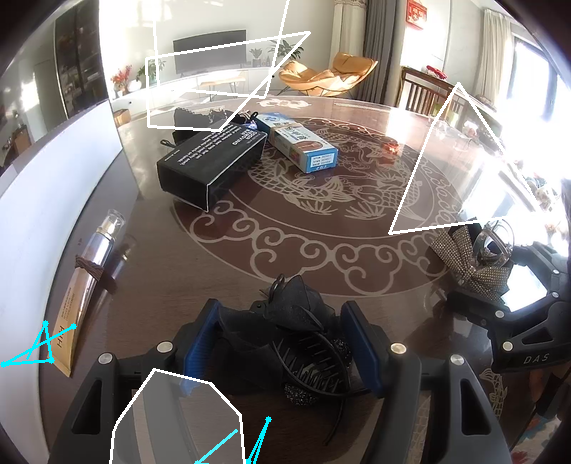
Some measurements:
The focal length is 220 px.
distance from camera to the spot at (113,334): 106 millimetres
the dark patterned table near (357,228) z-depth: 170 millimetres
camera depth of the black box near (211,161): 165 millimetres
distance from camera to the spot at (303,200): 190 millimetres
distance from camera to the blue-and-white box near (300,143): 214 millimetres
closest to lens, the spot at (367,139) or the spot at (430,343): the spot at (430,343)
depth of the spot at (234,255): 150 millimetres
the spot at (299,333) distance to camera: 93 millimetres
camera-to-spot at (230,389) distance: 96 millimetres
